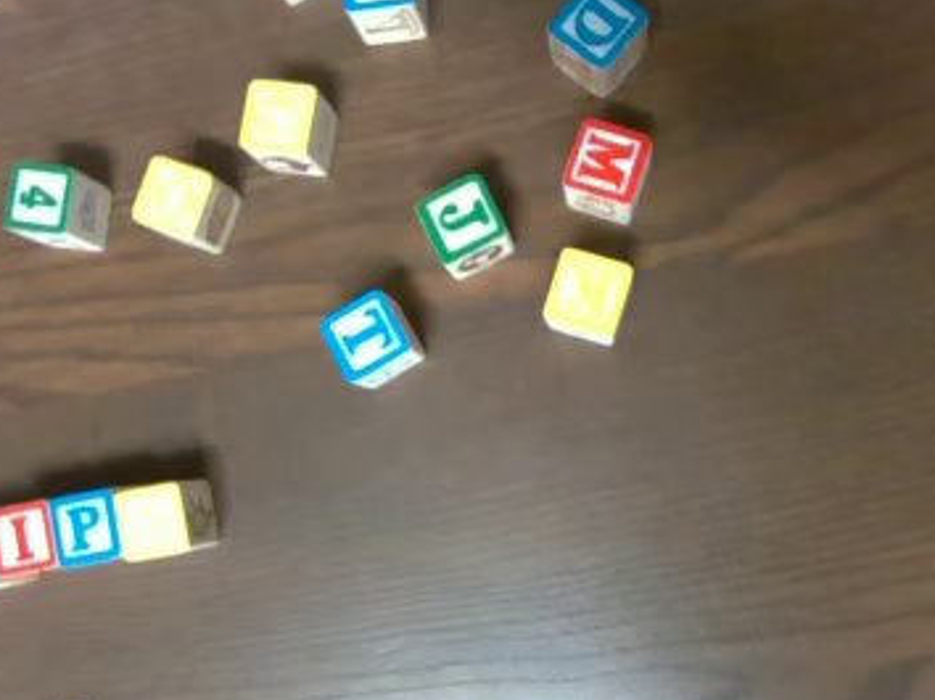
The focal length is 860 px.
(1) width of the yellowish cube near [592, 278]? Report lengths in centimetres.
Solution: 3.0 cm
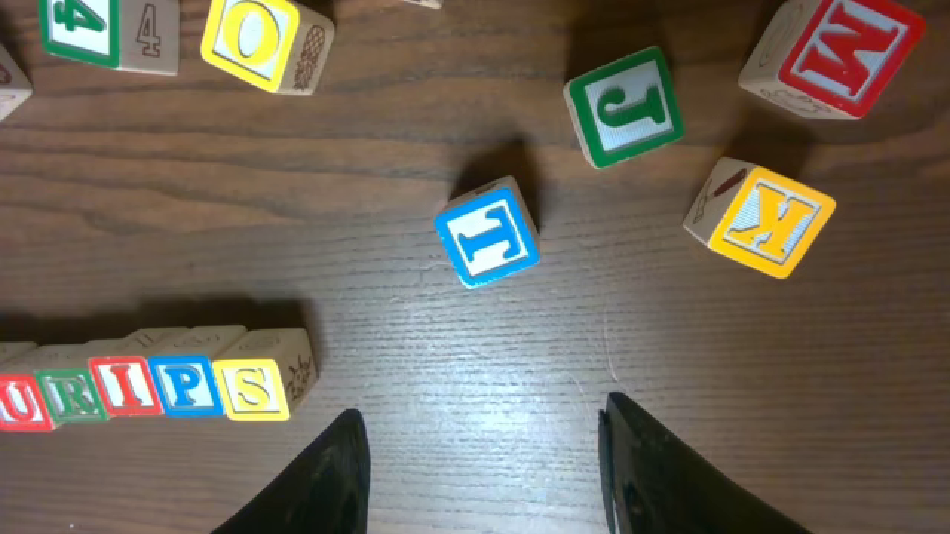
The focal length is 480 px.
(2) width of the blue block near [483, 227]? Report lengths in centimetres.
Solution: 3.1 cm
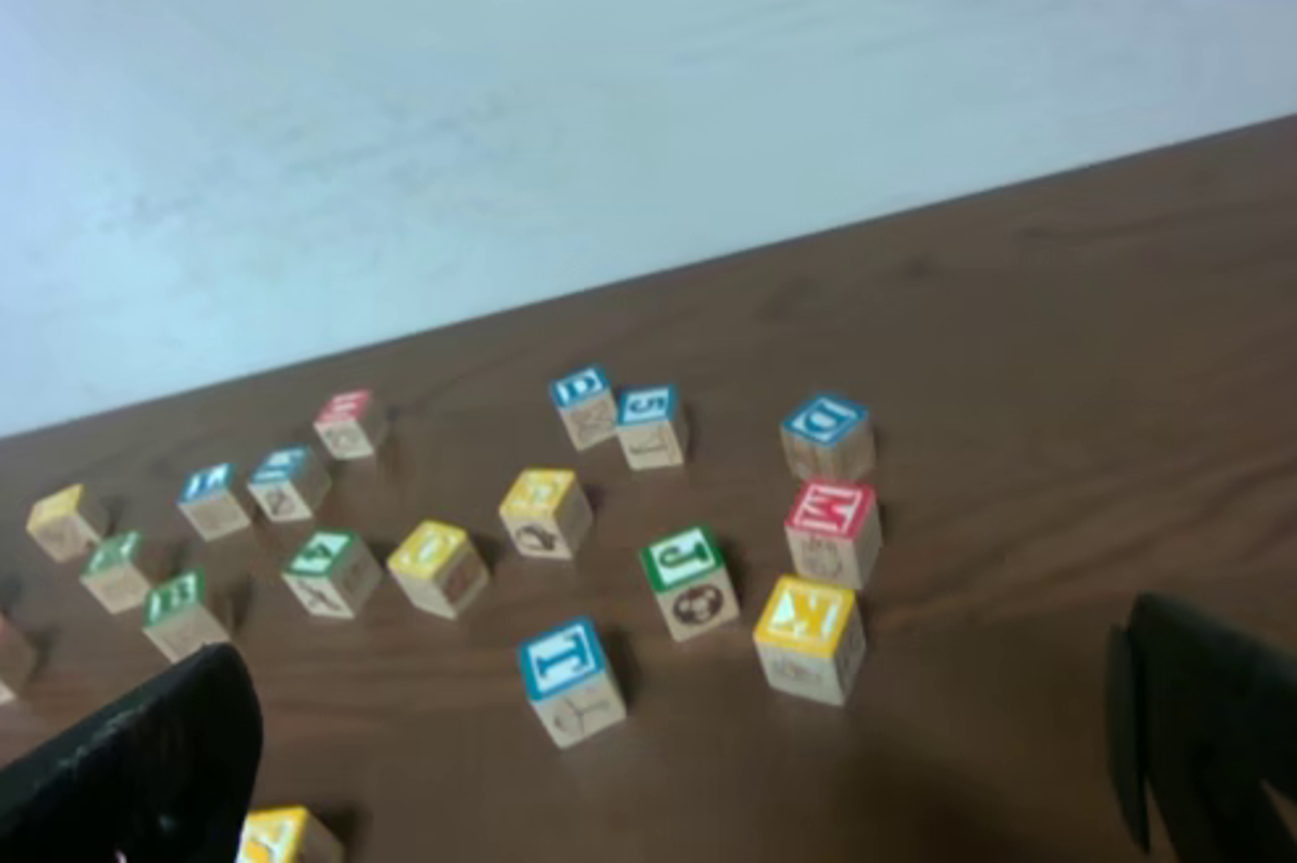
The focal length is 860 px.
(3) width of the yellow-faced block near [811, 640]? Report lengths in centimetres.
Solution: 4.0 cm
